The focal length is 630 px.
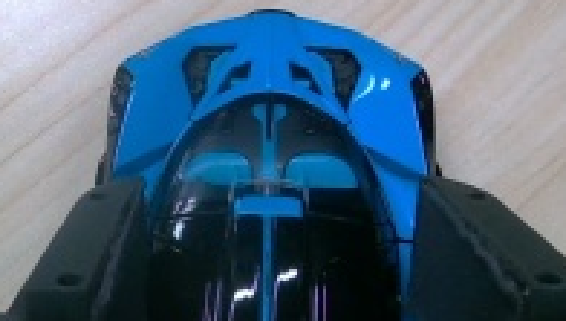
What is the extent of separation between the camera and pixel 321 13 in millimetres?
174

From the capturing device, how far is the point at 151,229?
0.096 m

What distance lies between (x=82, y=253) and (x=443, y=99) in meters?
0.111

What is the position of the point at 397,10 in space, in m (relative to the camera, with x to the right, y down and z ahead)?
(0.030, -0.040, 0.175)

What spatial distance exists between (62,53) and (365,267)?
0.366ft

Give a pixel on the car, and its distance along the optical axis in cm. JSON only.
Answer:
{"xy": [267, 102], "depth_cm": 11.6}

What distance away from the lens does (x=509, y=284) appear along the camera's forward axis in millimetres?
71

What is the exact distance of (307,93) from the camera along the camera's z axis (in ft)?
0.384

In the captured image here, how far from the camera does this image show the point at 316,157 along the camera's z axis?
0.347 feet

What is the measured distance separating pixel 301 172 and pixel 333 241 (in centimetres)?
1.7

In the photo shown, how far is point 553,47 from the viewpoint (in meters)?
0.170

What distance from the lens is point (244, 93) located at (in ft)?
0.386

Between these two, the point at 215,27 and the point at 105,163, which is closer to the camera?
the point at 105,163

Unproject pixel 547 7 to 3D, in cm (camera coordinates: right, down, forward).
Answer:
(7.0, -4.1, 17.6)

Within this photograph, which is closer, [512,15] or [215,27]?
[215,27]

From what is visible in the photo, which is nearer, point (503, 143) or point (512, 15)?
point (503, 143)

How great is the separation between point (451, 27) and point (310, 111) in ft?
0.247

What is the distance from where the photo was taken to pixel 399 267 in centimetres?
9.7
